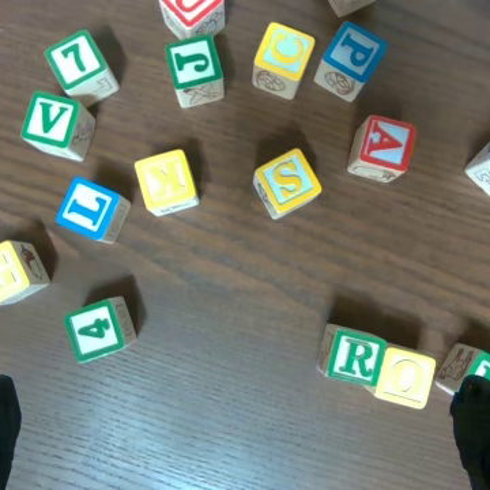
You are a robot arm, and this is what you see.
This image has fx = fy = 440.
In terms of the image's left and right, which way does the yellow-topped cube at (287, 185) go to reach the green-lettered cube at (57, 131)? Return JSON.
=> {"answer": "left"}
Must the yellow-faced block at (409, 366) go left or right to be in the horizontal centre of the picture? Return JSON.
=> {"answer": "left"}
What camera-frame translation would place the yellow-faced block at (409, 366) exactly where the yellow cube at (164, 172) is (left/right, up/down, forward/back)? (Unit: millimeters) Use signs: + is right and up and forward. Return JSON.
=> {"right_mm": -140, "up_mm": 112, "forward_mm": 10}
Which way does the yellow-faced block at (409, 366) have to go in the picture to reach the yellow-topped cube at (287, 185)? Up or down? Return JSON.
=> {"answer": "up"}
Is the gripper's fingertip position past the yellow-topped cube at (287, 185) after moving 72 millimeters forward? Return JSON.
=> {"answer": false}
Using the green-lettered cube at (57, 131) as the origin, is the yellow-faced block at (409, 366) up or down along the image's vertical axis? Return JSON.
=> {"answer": "down"}
